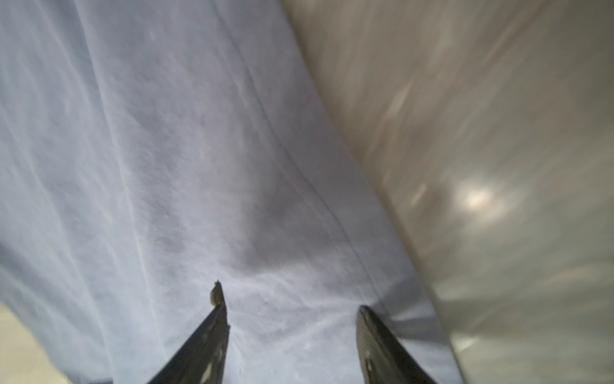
Report the depth value at the surface at x=476, y=297. (Unit: inches) Answer in a sentence.
Answer:
From the viewpoint of this photo, the surface at x=476, y=297 is 3.0 in away.
How much larger is the depth of the surface at x=161, y=91 than that of the surface at x=523, y=102 in inches? Answer in a sentence.
Answer:
Behind the surface at x=523, y=102, at a greater camera distance, sits the surface at x=161, y=91, by 1.1 in.
For this photo, is the surface at x=378, y=137 or the surface at x=334, y=316 closer to the camera? Answer in a sentence.
Answer:
Comparing the surface at x=378, y=137 with the surface at x=334, y=316, the nearer to the camera is the surface at x=378, y=137.
How far away does the surface at x=186, y=30 sit from the point where this was shot in inches? Answer in a sentence.
Answer:
The distance from the camera to the surface at x=186, y=30 is 2.7 in.
How far does the camera sit from the surface at x=88, y=52 in inches? Answer in a sentence.
Answer:
The photo places the surface at x=88, y=52 at a depth of 3.3 in.
Checking: how far is the surface at x=186, y=30 from the surface at x=523, y=102 in inches? Answer in a sentence.
Answer:
A string stretched from the surface at x=186, y=30 to the surface at x=523, y=102 would measure 3.8 in.
